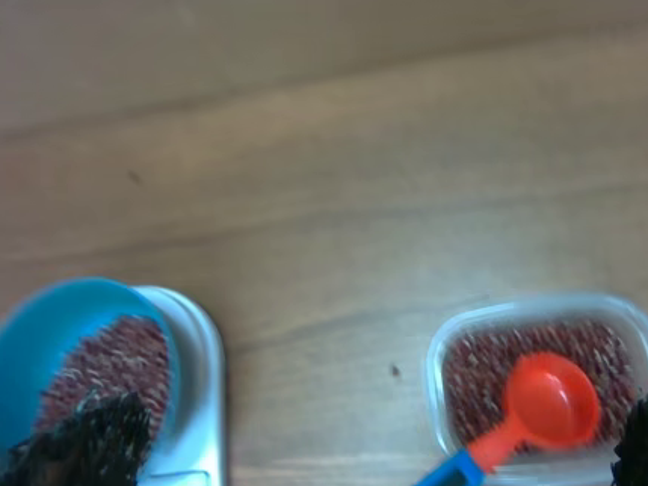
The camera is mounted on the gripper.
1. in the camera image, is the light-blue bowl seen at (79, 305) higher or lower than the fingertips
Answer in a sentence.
In the camera image, the light-blue bowl seen at (79, 305) appears higher than the fingertips.
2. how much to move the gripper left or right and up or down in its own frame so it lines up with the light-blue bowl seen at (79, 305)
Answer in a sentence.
Move 25.5 cm to the left and 14.1 cm down.
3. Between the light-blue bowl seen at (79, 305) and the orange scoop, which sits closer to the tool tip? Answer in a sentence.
The orange scoop is nearer.
